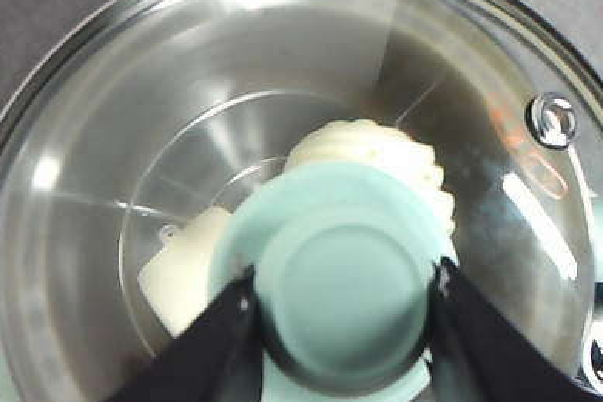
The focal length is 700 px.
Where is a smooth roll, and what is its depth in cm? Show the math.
Location: (184, 270)
Edges: (155, 313), (228, 211)
Size in pixels = √((228 − 155)² + (313 − 211)²) = 125 px
Real size ≈ 3.3 cm
Depth = focal length × real size ÷ size in pixels = 700 × 3.3 ÷ 125 = 18.5 cm
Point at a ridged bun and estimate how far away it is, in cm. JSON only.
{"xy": [373, 151], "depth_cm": 18.2}
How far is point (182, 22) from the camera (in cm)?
16.7
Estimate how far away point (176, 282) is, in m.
0.189
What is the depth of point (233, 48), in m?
0.176
